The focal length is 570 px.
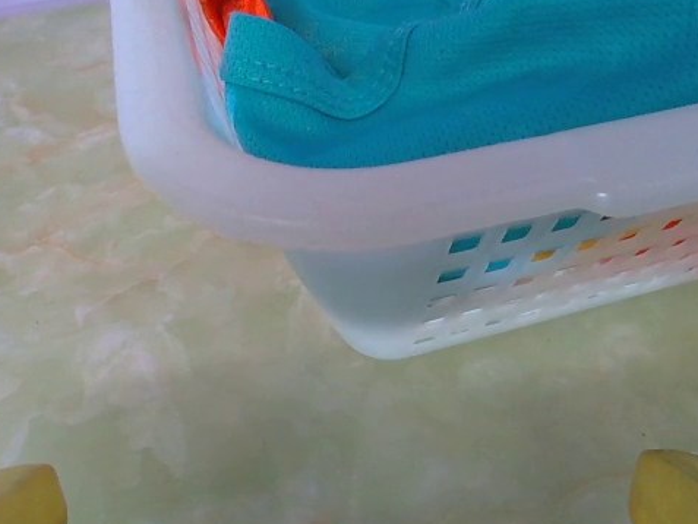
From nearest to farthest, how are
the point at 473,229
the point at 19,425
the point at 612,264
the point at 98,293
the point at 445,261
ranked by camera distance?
the point at 473,229 → the point at 445,261 → the point at 612,264 → the point at 19,425 → the point at 98,293

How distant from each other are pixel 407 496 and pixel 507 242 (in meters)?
0.079

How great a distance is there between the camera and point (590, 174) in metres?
0.080

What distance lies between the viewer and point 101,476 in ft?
0.522

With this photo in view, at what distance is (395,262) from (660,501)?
5.7cm

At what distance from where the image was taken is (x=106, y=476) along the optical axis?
0.159 metres

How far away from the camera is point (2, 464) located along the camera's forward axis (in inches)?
6.39

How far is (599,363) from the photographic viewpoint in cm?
17.6

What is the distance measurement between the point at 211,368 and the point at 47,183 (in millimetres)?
127

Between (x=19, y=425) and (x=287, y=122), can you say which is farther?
(x=19, y=425)

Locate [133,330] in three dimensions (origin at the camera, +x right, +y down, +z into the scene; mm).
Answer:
(-73, 23, 192)

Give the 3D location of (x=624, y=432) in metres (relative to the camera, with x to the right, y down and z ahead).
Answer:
(0.078, 0.048, 0.162)

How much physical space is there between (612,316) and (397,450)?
8.5cm

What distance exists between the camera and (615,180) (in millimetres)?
80

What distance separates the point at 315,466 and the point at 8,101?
253 millimetres

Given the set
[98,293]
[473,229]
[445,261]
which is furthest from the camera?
[98,293]

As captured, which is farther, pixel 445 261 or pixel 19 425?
pixel 19 425

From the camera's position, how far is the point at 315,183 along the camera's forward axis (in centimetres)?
7.9

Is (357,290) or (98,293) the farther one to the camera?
(98,293)

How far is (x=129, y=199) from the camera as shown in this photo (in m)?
0.235

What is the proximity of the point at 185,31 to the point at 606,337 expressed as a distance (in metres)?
0.151

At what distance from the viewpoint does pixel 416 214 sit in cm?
7.8

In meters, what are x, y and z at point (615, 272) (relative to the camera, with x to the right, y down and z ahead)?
(0.072, 0.003, 0.156)
